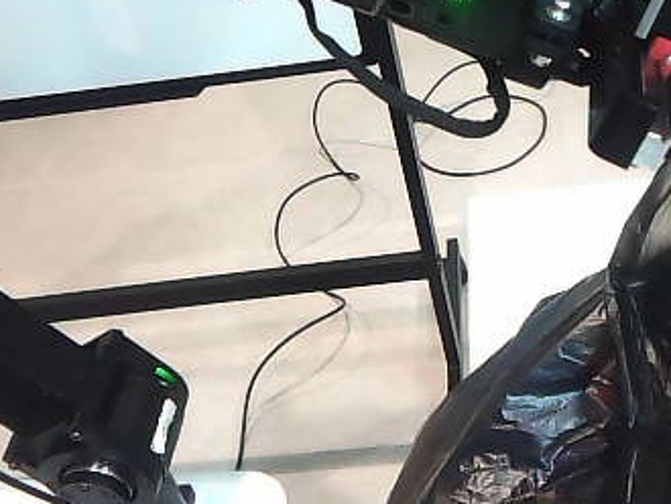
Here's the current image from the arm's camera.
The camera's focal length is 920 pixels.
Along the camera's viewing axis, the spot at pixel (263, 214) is 1890 mm out.
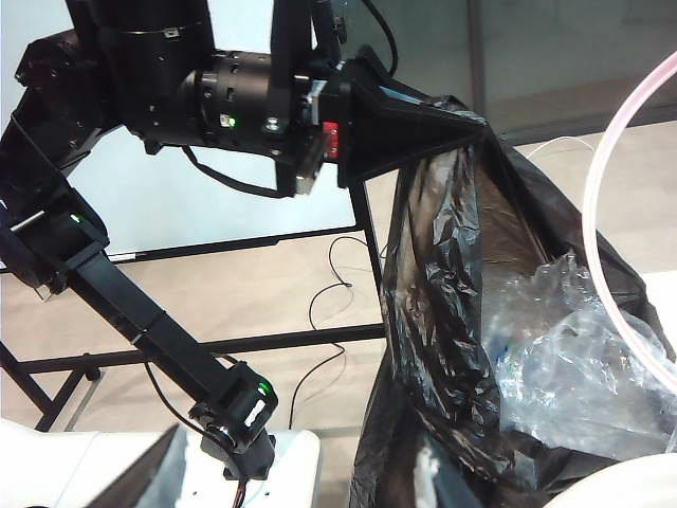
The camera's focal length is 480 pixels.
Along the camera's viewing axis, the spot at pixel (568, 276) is 335 mm out.
